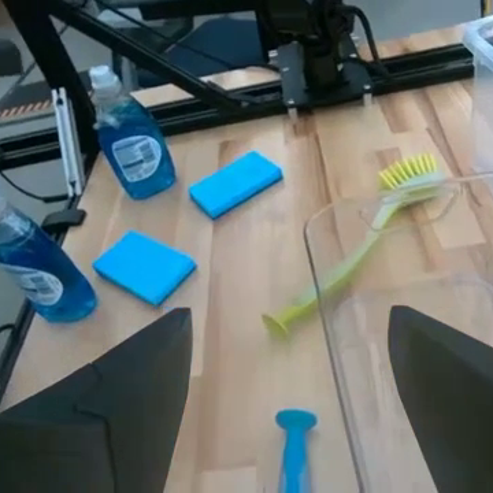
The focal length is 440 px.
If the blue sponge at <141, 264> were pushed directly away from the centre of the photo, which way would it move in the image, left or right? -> left
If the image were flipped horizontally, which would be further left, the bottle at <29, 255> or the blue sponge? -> the blue sponge
